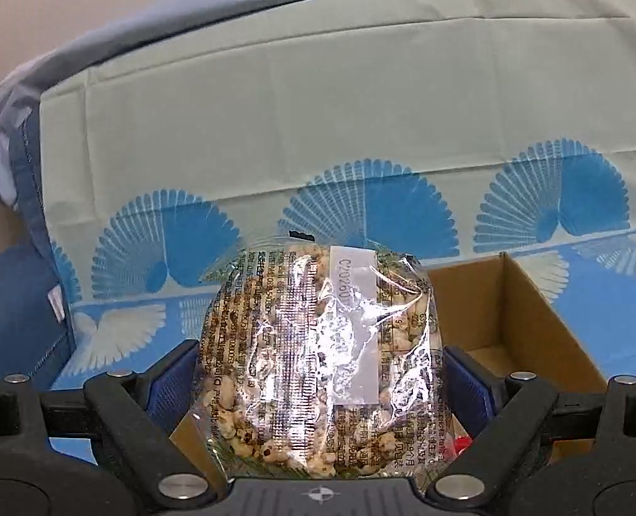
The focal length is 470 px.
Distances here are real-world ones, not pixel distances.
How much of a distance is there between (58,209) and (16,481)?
74.2 cm

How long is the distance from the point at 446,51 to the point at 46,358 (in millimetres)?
748

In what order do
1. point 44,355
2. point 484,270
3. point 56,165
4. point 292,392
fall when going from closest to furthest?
point 292,392 < point 484,270 < point 44,355 < point 56,165

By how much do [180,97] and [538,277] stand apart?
0.576 metres

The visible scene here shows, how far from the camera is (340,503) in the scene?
5.6 centimetres

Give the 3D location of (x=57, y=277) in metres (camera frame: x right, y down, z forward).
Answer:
(-0.426, 0.035, 0.684)

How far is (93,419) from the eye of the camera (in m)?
0.083

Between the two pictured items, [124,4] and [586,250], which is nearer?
[586,250]

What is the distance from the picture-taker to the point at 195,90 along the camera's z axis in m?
0.650

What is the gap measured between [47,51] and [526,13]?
2.889ft

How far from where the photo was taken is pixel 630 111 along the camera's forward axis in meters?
0.598

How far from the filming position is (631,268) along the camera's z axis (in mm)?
543

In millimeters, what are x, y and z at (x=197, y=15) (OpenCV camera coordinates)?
(-188, -372, 637)

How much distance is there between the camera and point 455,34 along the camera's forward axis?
0.607 meters

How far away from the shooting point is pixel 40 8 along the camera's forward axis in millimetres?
726

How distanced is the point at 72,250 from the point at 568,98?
0.818m

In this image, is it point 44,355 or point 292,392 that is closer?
point 292,392

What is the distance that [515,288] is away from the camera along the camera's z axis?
1.289ft

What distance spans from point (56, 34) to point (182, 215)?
49.6 centimetres

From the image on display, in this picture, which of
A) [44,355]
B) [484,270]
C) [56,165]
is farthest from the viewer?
[56,165]

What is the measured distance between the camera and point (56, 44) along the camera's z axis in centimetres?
75.6

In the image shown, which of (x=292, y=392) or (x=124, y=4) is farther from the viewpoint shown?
(x=124, y=4)

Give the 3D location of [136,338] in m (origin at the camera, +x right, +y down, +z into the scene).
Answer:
(-0.279, 0.125, 0.678)
